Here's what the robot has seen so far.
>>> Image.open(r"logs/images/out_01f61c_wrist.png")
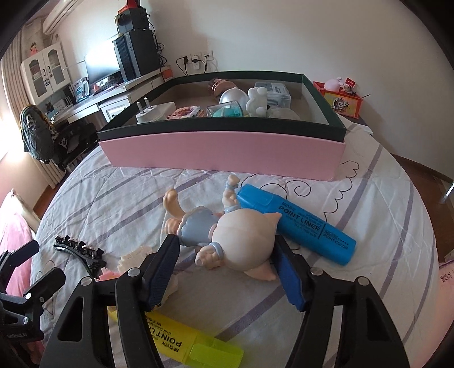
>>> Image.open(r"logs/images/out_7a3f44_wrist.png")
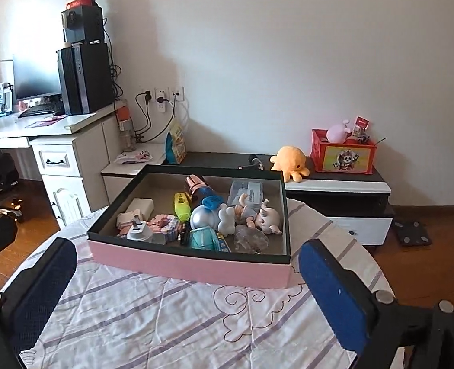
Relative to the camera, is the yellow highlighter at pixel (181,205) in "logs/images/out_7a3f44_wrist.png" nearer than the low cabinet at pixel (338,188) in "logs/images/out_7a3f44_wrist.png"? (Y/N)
Y.
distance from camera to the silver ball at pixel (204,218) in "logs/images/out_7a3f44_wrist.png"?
40.9 centimeters.
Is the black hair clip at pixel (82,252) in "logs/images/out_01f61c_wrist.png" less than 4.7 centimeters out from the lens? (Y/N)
N.
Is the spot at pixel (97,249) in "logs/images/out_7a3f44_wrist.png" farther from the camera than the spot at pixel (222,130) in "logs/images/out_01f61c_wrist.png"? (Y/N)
Y.
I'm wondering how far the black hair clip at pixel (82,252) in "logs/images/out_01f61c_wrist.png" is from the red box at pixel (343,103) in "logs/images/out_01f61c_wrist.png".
133.4 centimeters.
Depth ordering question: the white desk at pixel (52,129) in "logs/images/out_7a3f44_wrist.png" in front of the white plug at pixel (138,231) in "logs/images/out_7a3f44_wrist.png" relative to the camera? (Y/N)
N.
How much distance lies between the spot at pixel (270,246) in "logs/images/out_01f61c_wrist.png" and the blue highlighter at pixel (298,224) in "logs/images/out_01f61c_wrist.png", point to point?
3.6 centimeters.
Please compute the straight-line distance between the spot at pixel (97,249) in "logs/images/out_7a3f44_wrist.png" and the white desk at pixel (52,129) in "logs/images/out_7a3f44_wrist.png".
98.3 centimeters.
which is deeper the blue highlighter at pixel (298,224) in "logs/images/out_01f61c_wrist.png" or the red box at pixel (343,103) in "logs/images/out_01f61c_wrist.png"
The red box.
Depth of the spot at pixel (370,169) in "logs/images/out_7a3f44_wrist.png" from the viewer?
127.8 centimeters.
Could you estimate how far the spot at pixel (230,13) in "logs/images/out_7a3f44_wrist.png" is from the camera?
119.9 centimeters.
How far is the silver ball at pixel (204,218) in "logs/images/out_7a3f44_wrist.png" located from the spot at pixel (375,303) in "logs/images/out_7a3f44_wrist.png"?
34.4 centimeters.
